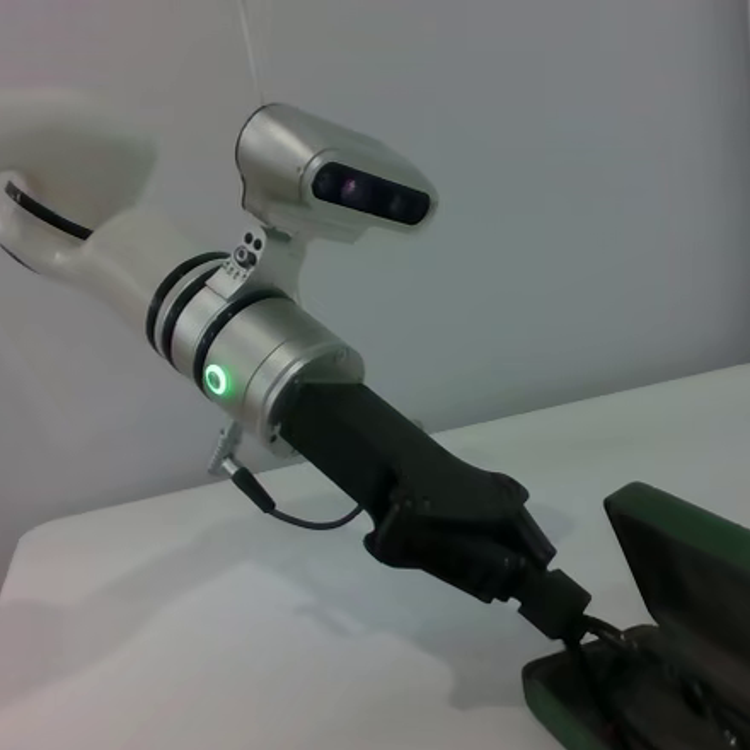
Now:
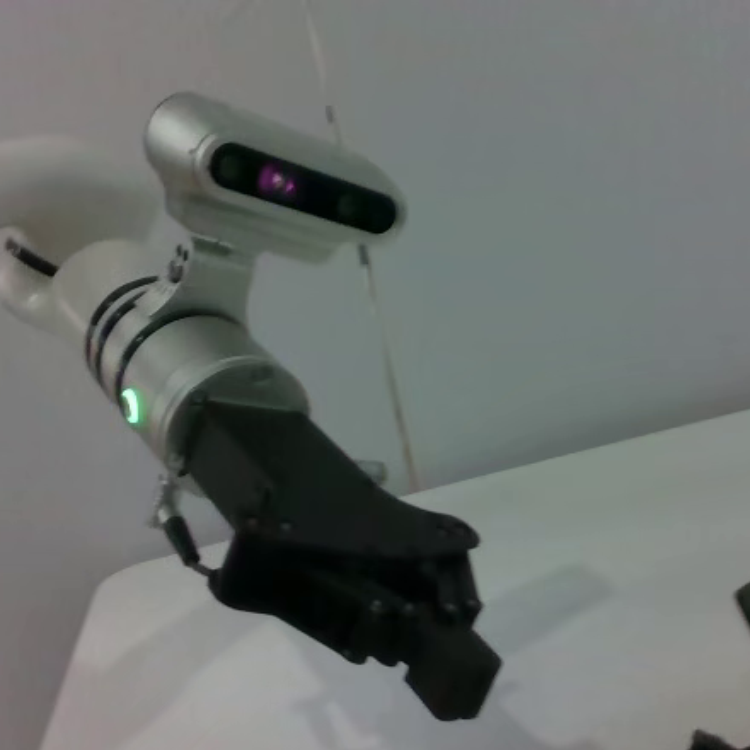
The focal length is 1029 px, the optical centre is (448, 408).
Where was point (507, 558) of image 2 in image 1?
hidden
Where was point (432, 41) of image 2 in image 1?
[352, 39]
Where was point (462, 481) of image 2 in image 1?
hidden
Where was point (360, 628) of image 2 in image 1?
moved
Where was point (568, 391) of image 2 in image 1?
[471, 367]
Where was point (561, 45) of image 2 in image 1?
[470, 49]
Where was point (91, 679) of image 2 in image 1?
[24, 610]
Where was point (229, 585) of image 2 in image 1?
moved
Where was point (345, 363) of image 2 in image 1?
hidden
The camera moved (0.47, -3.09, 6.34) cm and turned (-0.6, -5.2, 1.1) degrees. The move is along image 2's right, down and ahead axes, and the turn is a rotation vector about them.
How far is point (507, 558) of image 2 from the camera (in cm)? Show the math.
In image 1: hidden, so can't triangulate
Depth by eye ≈ 60.9 cm
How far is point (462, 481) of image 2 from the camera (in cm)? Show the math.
In image 1: hidden, so can't triangulate
Depth by eye ≈ 74.8 cm
